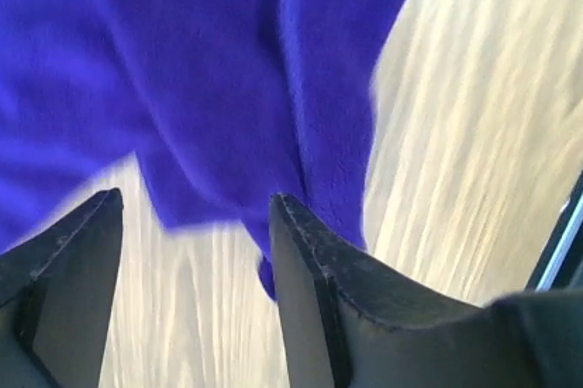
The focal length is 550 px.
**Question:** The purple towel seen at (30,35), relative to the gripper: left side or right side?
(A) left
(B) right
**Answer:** A

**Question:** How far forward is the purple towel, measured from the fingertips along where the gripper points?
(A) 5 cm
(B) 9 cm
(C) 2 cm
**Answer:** B

